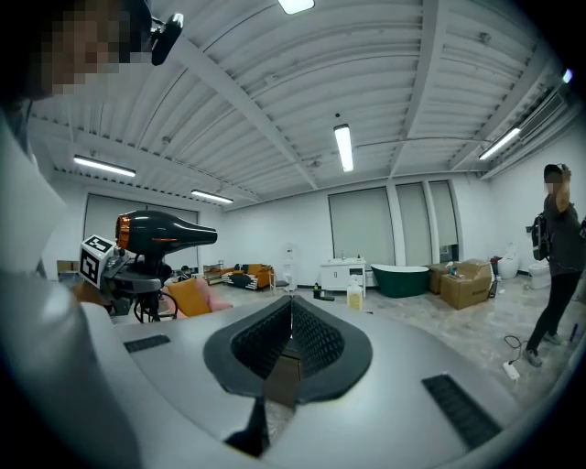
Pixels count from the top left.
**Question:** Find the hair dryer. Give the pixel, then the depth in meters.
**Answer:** (169, 230), 0.22 metres

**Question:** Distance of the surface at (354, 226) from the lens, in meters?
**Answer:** 3.44 metres.

